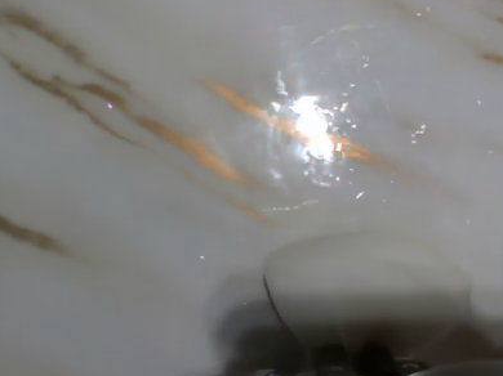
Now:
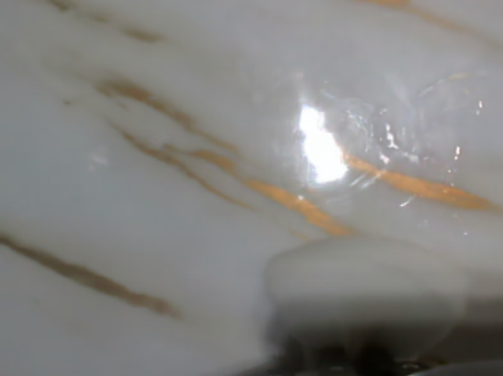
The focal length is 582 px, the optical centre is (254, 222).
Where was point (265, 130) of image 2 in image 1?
[158, 69]
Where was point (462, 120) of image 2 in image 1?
[349, 71]
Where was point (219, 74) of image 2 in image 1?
[115, 9]
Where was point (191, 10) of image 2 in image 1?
out of view
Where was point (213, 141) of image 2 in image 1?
[105, 76]
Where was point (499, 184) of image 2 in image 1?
[381, 135]
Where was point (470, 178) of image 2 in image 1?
[354, 128]
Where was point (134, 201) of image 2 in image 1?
[22, 134]
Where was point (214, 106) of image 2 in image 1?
[108, 41]
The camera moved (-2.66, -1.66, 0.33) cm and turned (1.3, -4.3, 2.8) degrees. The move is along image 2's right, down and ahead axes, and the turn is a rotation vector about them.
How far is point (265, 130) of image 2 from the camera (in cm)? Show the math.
Same point in image 1: (158, 69)
Lens distortion: small
Without the rotation = (158, 69) rotated by (-1.3, 4.3, -2.8) degrees = (196, 88)
Disparity in x = 196 − 265 = -69 px
Pixels from centre = 196 − 254 = -58 px
Depth = (focal length × move right − pixels from centre × move ahead) / disparity = (582 × (-2.66) − (-58) × 0.33) / (-69) = (-1548.12 − (-19.14)) / (-69) = -1528.98 / (-69) = 22.2 cm
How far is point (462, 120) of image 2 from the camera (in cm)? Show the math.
Same point in image 1: (349, 71)
Lens distortion: small
Without the rotation = (349, 71) rotated by (-1.3, 4.3, -2.8) degrees = (386, 77)
Disparity in x = 386 − 462 = -76 px
Pixels from centre = 386 − 254 = 132 px
Depth = (focal length × move right − pixels from centre × move ahead) / disparity = (582 × (-2.66) − 132 × 0.33) / (-76) = (-1548.12 − 43.56) / (-76) = -1591.68 / (-76) = 20.9 cm
